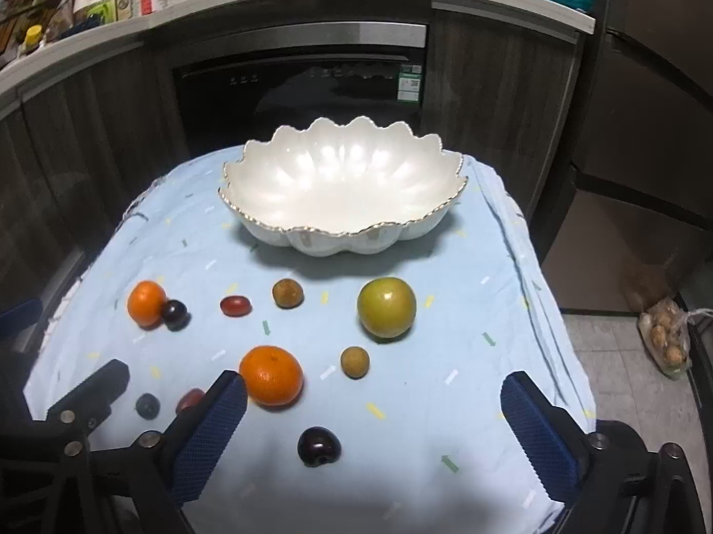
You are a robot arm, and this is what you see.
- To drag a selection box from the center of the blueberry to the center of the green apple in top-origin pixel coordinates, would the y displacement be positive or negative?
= negative
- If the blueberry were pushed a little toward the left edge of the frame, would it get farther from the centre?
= yes
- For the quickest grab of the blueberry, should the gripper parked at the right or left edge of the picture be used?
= left
